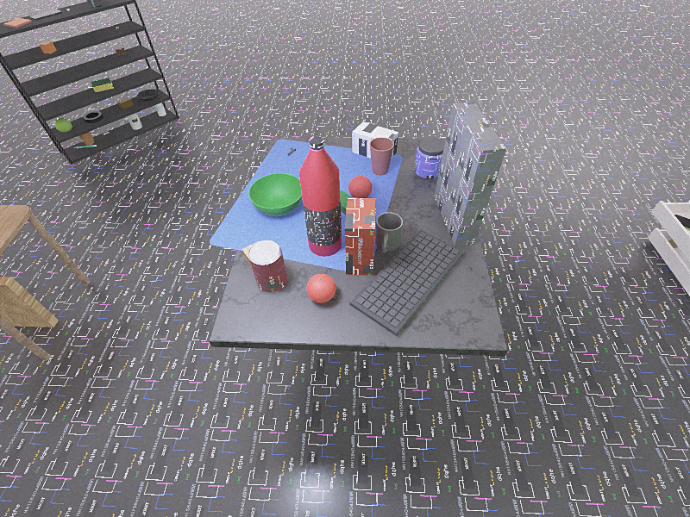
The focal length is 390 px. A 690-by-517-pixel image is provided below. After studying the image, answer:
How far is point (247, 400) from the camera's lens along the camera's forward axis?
1.438m

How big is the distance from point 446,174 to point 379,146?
0.889 feet

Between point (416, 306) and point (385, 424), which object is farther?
point (385, 424)

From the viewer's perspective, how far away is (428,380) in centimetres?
147.4

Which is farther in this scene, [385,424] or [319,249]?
[385,424]

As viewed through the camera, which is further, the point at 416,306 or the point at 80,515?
the point at 80,515

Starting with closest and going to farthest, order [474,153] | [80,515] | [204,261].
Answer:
[474,153] → [80,515] → [204,261]

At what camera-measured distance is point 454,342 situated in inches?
32.73

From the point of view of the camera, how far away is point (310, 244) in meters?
0.985

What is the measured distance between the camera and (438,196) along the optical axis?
3.603ft

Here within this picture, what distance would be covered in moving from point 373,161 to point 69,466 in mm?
1422

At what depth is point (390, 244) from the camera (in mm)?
985

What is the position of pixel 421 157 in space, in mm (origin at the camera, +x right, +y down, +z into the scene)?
(226, -300, 1149)

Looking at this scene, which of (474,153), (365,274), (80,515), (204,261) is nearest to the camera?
(474,153)

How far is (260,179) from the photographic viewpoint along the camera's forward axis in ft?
3.656

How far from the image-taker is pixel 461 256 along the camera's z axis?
0.977 metres

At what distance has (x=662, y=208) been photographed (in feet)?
5.627

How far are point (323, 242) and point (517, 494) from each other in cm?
102.2

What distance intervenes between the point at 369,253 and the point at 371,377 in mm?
756

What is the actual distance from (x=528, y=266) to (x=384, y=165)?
3.403 ft

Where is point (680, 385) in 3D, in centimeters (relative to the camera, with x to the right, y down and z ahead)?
(124.4, 47.2, 144.2)

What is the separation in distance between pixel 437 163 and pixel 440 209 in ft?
0.506

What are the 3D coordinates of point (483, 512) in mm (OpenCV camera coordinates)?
(426, 782, 1196)
